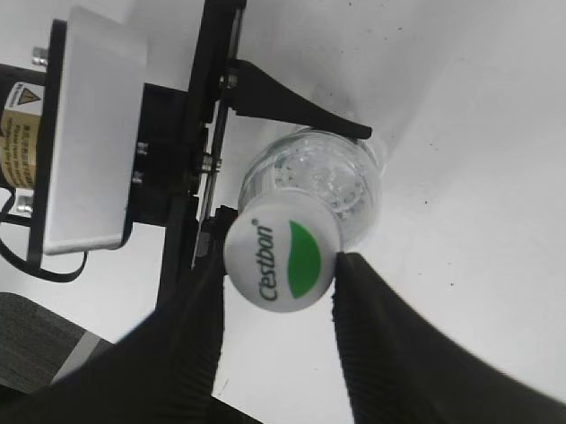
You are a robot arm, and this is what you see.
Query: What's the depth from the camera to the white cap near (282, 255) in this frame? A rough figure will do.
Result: 11cm.
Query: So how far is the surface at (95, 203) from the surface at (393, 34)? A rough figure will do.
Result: 20cm.
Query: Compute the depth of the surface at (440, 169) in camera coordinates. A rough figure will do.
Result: 27cm.
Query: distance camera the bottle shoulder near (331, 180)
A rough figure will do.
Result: 17cm.
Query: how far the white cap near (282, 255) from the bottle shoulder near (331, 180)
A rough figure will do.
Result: 7cm.
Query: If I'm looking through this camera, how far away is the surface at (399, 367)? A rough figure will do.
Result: 7cm.
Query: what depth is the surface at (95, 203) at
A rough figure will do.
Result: 13cm.
